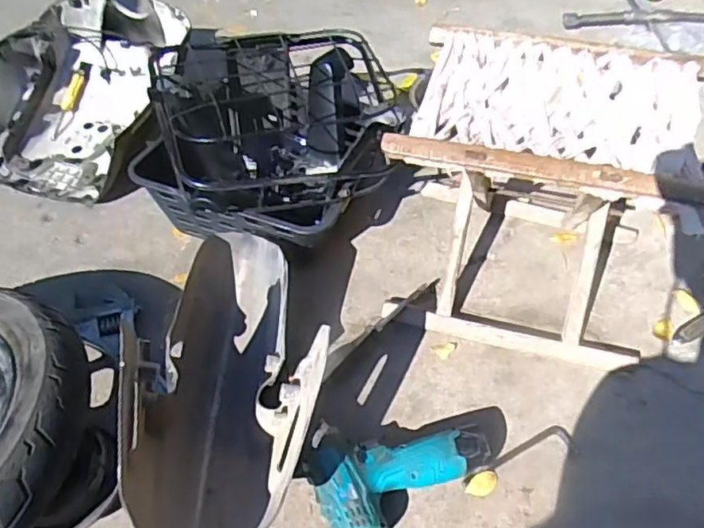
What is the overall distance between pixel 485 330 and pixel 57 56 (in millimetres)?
719

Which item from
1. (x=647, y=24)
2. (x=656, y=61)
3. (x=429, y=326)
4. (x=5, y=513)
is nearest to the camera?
(x=5, y=513)

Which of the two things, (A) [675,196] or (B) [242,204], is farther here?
(B) [242,204]

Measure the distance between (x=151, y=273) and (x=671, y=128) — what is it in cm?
61.1

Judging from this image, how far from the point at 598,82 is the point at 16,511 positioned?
676 mm

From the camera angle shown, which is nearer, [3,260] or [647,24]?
[3,260]

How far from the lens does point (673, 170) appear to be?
535mm

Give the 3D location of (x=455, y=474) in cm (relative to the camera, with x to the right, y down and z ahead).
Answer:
(10.2, 20.8, 60.4)

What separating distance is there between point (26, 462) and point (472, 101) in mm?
535

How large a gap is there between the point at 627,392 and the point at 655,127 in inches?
11.30

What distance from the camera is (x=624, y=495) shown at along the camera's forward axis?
1.998ft

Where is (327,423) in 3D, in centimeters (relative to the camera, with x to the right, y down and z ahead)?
(-2.5, 16.6, 63.1)

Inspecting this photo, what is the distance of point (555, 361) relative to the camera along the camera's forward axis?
2.305ft

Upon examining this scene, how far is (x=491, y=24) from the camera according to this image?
1117 millimetres

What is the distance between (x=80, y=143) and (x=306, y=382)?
54.6 centimetres

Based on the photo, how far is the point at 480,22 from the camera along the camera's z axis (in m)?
1.115

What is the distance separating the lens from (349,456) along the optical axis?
0.608 metres

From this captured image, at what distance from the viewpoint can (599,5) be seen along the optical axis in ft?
3.685

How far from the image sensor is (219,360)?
2.279 ft

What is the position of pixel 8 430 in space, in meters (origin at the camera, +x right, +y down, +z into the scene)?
(-0.302, 0.147, 0.531)

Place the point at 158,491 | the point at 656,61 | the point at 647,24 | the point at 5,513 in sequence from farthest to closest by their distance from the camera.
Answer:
the point at 647,24 > the point at 656,61 > the point at 158,491 > the point at 5,513

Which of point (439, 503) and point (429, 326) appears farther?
point (429, 326)

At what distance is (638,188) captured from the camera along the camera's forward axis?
51.9 cm
